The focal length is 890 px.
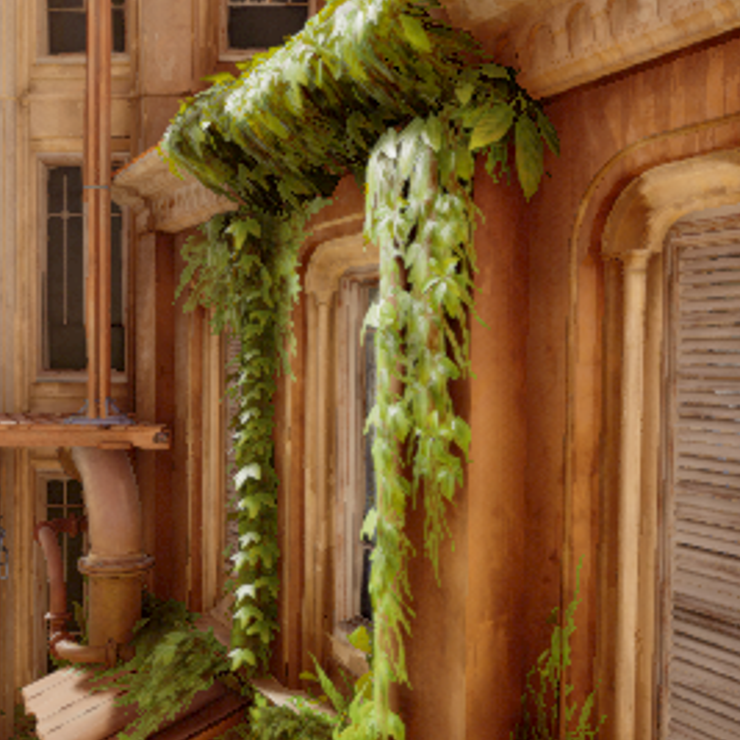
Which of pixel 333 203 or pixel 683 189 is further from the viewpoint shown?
pixel 333 203

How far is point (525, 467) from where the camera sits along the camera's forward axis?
4582 millimetres

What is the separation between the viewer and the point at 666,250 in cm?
419

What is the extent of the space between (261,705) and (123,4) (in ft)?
27.5

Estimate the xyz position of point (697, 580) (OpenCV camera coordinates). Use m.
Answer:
(1.40, 0.93, 4.07)

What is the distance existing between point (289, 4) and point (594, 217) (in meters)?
7.70

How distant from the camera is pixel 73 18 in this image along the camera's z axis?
34.8ft

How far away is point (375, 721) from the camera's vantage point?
481 centimetres

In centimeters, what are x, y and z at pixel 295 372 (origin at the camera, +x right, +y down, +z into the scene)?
(-61, 3, 681)

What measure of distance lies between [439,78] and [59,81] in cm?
766

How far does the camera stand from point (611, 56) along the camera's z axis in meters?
3.96

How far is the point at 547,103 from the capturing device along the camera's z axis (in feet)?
14.6

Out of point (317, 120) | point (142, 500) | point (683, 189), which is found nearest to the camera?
point (683, 189)

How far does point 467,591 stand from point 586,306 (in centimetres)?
148

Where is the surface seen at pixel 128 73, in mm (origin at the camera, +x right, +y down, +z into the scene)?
(-2942, -3564, 10462)

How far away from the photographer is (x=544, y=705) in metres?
4.45

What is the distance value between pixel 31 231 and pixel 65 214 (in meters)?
0.46

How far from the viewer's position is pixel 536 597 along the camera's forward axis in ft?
14.8

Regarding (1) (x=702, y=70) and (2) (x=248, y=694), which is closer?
(1) (x=702, y=70)

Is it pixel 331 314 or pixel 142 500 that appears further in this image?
pixel 142 500

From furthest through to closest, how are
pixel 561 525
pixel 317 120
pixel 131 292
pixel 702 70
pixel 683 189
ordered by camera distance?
pixel 131 292
pixel 317 120
pixel 561 525
pixel 683 189
pixel 702 70

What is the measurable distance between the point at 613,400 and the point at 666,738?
155cm

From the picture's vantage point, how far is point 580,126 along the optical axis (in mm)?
4280
